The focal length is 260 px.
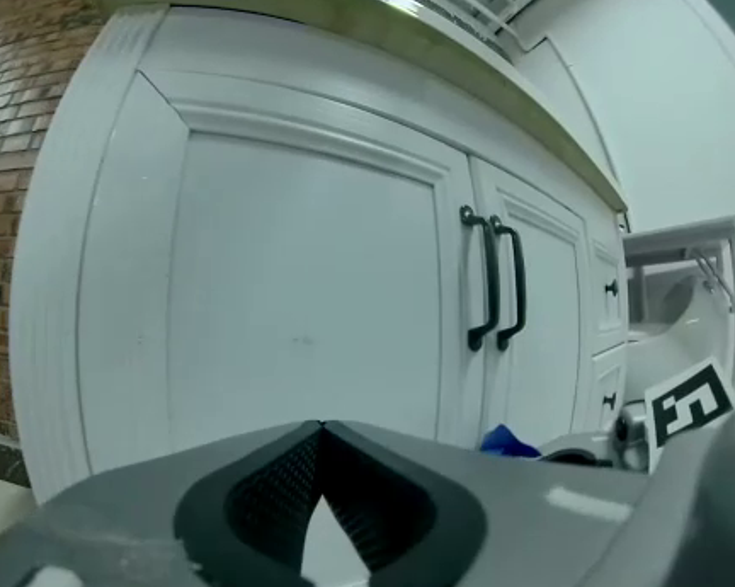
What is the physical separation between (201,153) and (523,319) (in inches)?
10.66

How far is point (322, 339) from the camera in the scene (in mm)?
155

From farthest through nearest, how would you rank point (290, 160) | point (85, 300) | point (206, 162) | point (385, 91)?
point (385, 91) > point (290, 160) > point (206, 162) > point (85, 300)

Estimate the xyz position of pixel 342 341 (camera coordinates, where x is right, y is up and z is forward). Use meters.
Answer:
(-0.015, -0.030, 0.162)

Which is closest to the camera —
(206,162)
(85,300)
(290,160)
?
(85,300)

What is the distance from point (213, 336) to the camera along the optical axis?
0.124 meters

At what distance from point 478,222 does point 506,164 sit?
120 mm

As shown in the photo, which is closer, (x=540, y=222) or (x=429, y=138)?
(x=429, y=138)

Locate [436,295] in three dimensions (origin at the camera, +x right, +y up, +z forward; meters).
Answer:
(0.054, -0.001, 0.204)

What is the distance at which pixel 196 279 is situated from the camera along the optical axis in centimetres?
12.1

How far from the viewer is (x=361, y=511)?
77mm

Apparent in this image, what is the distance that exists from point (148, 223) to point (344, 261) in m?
0.120

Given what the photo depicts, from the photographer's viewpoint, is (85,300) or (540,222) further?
(540,222)

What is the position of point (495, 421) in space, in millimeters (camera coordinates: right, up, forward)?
(126, -120, 229)

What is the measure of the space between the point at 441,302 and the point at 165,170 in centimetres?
21.1

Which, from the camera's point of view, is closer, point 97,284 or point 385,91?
point 97,284

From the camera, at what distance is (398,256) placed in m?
0.189

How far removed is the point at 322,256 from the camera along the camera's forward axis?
0.159m

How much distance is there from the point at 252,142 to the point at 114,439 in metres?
0.198

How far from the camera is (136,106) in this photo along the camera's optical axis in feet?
0.328

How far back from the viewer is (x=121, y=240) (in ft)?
0.321

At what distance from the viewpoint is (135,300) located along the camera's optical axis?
0.331ft

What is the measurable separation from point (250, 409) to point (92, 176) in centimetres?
16.8
